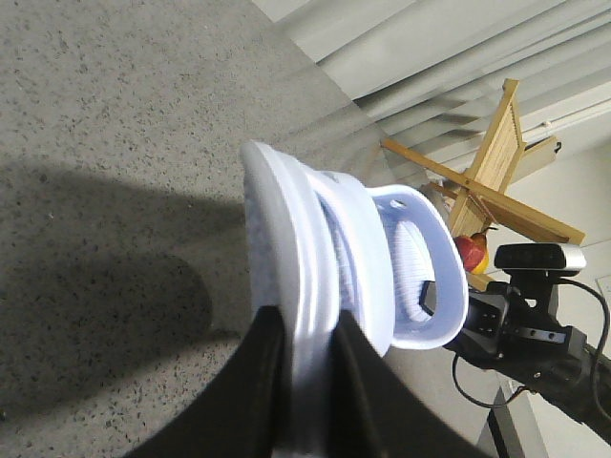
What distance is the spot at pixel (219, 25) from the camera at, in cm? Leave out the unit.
46.3

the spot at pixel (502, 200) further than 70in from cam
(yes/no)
No

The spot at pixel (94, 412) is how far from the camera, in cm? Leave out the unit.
21.0

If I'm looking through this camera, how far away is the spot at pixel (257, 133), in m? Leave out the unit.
0.460

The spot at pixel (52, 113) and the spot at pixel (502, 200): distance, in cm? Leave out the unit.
75.9

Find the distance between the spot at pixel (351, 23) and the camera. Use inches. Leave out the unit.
26.3

